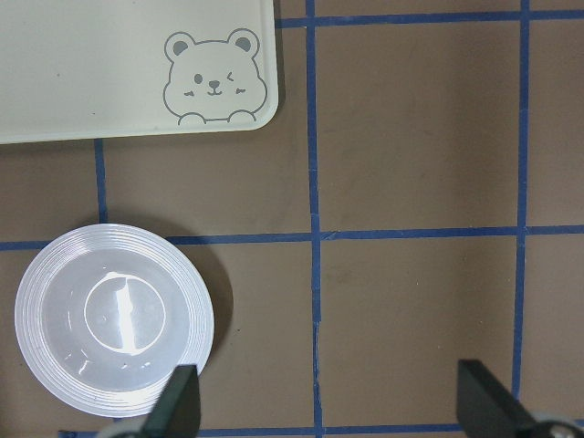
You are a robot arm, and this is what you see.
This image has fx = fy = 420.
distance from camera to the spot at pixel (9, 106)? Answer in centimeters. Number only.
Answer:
47.9
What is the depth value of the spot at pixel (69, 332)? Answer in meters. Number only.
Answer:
0.493
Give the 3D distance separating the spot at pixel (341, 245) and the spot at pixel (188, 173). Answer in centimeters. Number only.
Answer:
19.5
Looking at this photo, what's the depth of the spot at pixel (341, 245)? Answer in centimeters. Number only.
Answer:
49.5
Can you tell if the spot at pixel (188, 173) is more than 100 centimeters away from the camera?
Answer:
No
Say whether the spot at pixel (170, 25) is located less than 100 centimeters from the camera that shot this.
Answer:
Yes
